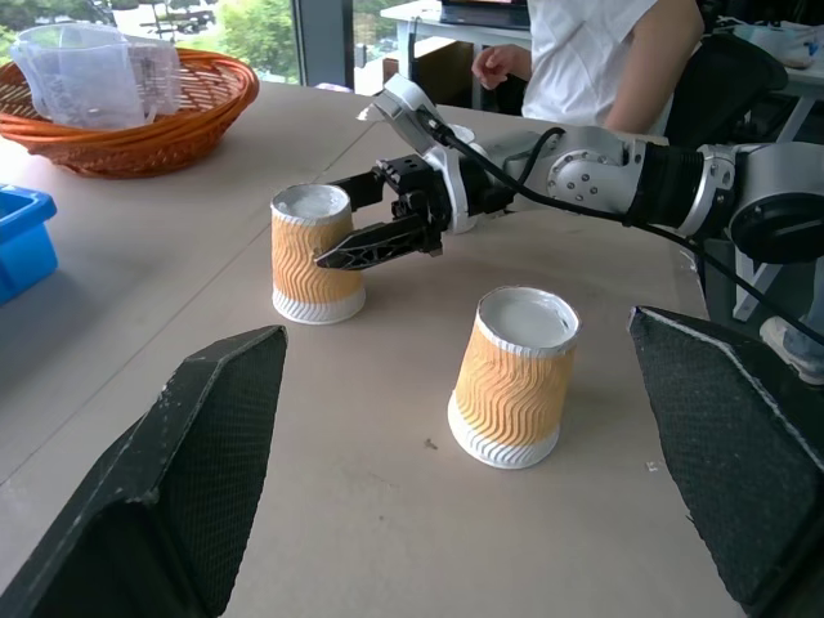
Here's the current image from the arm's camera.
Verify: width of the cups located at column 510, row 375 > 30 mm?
yep

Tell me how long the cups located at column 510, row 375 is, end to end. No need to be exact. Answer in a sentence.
In real life, the cups located at column 510, row 375 are about 102 mm long.

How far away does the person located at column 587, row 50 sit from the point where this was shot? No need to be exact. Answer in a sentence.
The person located at column 587, row 50 sits 870 mm from the camera.

